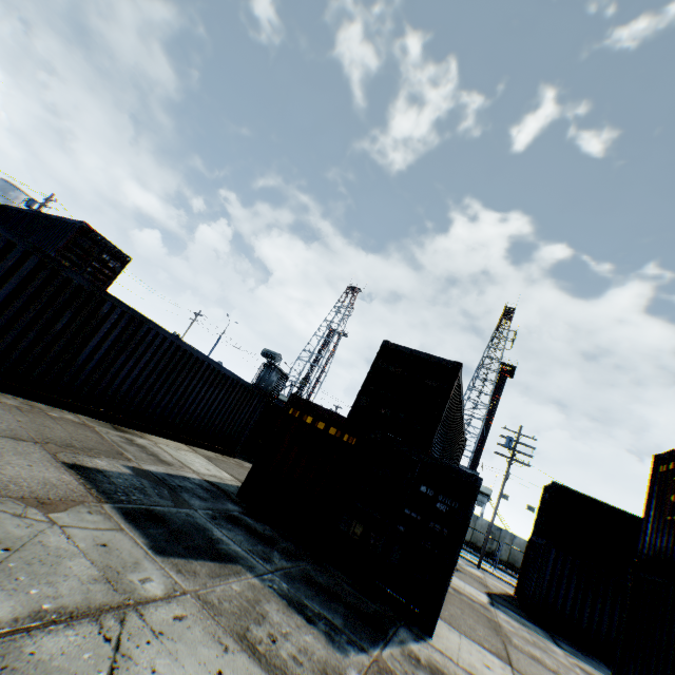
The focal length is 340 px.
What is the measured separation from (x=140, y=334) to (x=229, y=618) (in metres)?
8.02

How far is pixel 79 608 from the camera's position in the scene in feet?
9.35

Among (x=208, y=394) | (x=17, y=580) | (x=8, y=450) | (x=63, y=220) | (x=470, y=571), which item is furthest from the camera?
(x=470, y=571)

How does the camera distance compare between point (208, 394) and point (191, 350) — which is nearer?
point (191, 350)

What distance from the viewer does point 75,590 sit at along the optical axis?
3.01 m

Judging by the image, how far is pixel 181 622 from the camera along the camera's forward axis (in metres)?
3.29

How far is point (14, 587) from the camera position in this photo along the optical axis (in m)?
2.71

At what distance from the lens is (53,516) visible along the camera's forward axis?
3.91 metres

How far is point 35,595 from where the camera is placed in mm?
2748

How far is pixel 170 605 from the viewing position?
3.45 meters

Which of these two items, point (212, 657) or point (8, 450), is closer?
point (212, 657)

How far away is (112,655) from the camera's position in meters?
2.58

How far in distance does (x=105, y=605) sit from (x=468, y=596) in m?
12.5

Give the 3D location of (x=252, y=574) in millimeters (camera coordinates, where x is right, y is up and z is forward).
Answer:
(-1266, -3530, 5031)

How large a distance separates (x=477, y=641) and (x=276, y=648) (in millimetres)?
6082

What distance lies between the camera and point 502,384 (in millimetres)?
53281

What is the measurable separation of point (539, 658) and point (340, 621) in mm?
7245

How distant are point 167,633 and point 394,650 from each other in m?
3.63

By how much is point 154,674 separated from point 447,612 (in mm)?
8216

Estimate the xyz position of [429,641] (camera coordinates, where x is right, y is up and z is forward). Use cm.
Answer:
(163, -538, 596)

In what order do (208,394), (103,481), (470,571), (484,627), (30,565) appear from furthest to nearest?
1. (470,571)
2. (208,394)
3. (484,627)
4. (103,481)
5. (30,565)

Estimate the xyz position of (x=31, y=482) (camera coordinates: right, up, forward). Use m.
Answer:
(-3.98, -1.88, 4.38)

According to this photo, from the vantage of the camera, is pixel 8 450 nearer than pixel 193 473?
Yes
